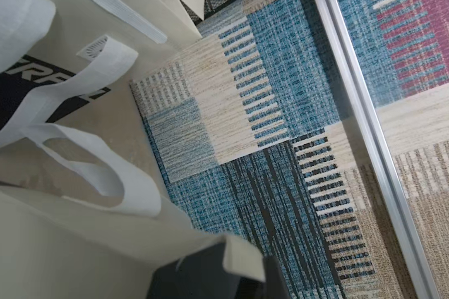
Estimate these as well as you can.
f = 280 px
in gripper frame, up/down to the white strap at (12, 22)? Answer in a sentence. That's 2.6 in up, gripper frame.
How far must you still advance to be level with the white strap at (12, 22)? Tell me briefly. Roughly 2.9 in ahead of the tips.
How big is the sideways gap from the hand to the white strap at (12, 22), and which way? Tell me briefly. Maybe 4.7 in to the left.
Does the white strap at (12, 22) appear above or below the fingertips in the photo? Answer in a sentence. The white strap at (12, 22) appears above the fingertips in the photo.
